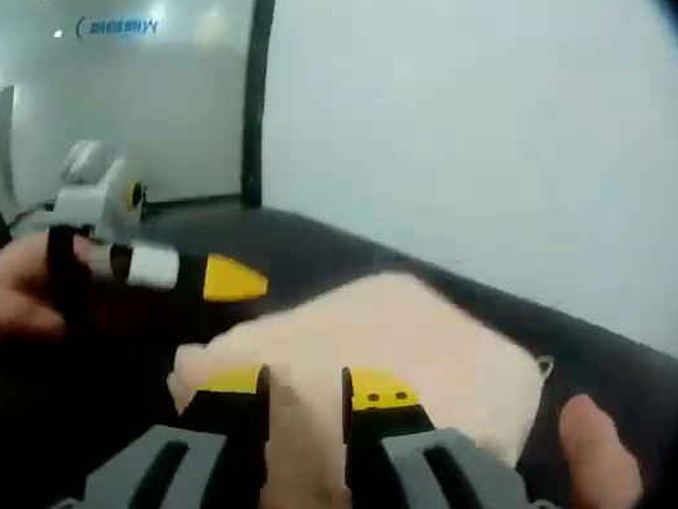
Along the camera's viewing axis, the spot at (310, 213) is 659 millimeters out.
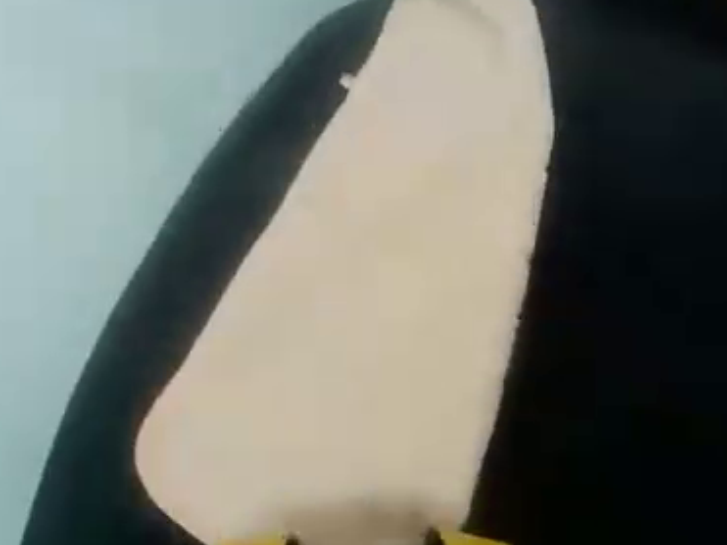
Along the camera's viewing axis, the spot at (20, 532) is 246 millimeters out.
